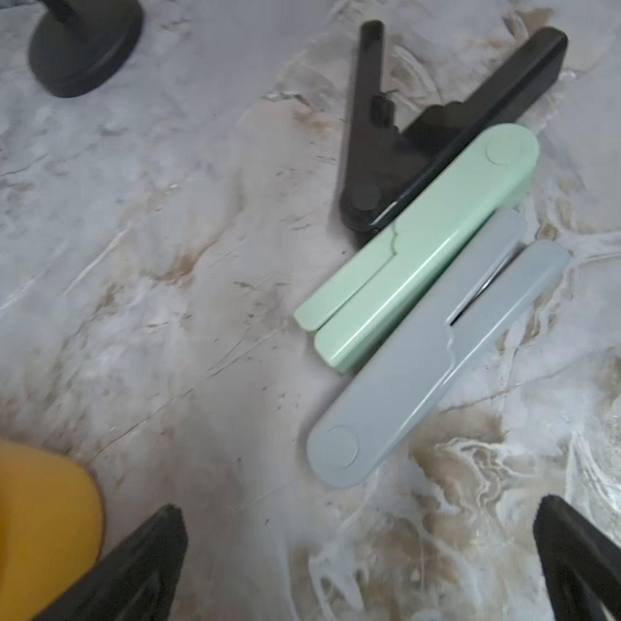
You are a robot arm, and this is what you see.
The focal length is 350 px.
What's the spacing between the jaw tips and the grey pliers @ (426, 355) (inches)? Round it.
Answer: roughly 3in
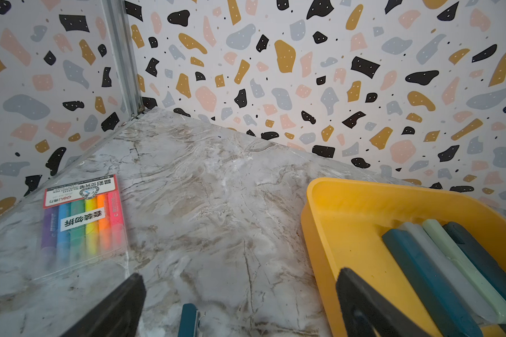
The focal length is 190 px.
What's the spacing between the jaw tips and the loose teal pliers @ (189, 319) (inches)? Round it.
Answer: roughly 6in
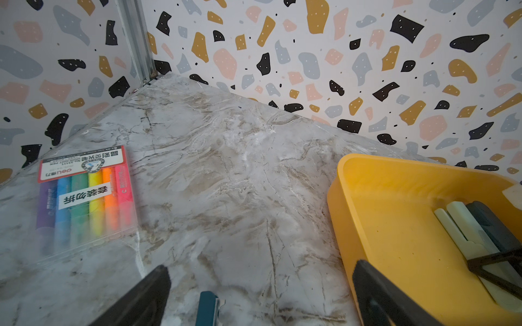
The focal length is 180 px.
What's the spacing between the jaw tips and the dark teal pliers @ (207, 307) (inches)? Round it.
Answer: roughly 4in
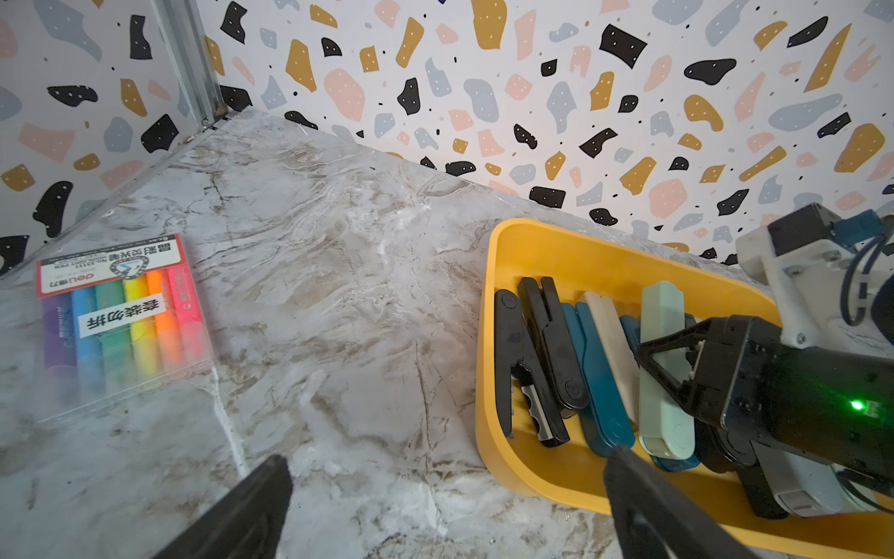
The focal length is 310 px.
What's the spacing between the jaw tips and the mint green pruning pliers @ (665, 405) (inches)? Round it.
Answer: roughly 9in
